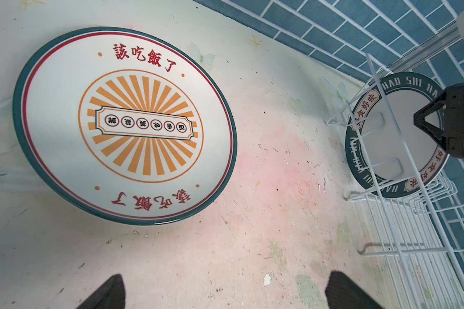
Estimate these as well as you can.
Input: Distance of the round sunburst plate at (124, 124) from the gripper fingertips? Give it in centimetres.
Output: approx. 18.4 cm
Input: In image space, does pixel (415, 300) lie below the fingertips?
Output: yes
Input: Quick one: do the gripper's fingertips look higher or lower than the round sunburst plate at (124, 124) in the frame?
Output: lower
